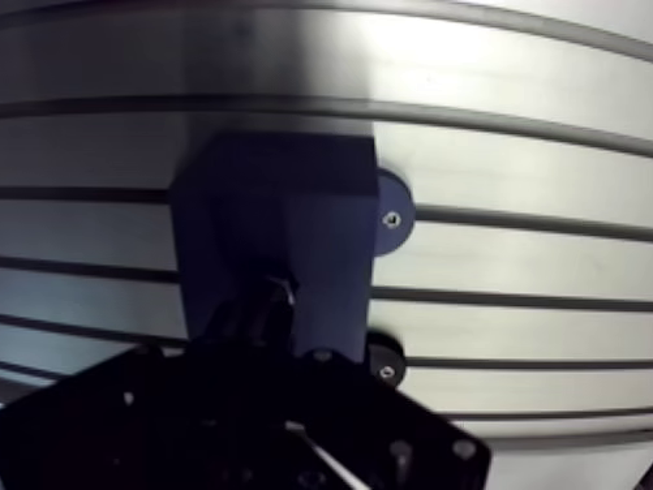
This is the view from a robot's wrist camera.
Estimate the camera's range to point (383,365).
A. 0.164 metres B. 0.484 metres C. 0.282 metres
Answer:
C. 0.282 metres
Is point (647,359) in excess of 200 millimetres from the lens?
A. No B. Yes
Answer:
B. Yes
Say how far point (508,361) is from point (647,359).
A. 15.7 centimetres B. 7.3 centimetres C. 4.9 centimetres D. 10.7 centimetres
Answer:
D. 10.7 centimetres
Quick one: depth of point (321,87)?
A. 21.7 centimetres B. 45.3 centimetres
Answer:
A. 21.7 centimetres
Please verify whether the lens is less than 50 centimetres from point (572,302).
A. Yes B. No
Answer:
A. Yes
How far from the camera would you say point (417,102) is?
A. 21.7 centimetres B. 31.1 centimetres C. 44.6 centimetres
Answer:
A. 21.7 centimetres
